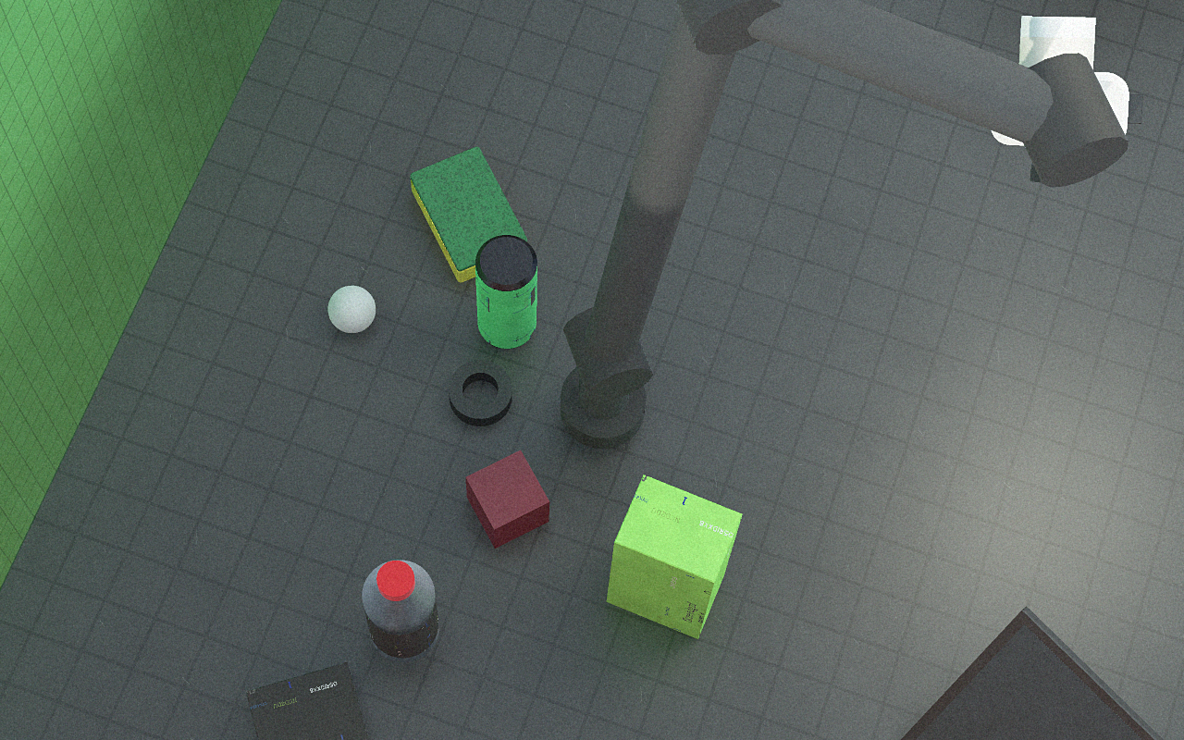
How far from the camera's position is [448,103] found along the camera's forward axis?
2.044 metres

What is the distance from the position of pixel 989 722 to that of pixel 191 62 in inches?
50.15

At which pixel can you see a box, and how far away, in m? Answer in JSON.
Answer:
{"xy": [671, 556], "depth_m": 1.703}

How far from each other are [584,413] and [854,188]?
0.354 metres

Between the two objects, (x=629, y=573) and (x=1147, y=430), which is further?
(x=1147, y=430)

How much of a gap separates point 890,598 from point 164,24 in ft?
3.490

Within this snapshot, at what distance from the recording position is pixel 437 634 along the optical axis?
6.038ft

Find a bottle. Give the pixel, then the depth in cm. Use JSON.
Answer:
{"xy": [400, 610], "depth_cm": 172.8}

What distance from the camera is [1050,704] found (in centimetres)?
170.9

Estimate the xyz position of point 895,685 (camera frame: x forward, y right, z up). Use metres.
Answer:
(1.842, 0.260, -0.270)

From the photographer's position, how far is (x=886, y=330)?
6.457ft

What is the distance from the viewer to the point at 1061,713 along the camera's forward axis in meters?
1.705

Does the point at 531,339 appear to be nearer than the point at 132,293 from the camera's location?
Yes

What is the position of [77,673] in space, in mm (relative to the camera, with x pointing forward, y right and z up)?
(1823, -435, -257)

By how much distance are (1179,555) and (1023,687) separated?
26.2 centimetres

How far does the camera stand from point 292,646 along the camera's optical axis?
1.838 meters

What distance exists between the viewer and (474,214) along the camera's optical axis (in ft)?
6.449

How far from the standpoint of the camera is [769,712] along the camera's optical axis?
6.002ft

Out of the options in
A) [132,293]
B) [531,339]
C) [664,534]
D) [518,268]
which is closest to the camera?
[664,534]
